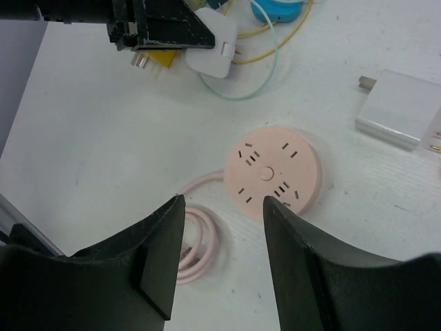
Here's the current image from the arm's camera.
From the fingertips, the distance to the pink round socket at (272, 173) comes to 13.6 centimetres.
